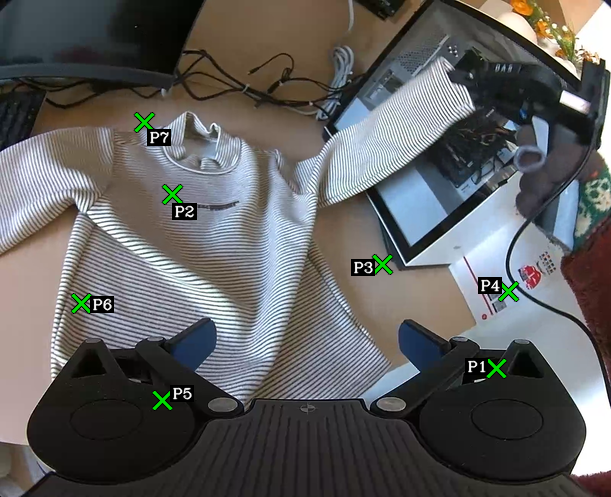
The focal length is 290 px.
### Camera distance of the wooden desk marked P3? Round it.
41 centimeters

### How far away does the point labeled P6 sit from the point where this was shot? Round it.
17 centimeters

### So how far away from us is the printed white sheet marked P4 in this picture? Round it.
44 centimeters

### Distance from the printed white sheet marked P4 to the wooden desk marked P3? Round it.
28 centimeters

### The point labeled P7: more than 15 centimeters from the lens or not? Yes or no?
yes

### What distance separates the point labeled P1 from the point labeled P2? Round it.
30 centimeters

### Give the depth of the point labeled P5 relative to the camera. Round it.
6 centimeters

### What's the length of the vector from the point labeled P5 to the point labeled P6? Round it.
17 centimeters

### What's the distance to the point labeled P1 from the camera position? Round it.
7 centimeters

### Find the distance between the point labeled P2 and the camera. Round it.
27 centimeters

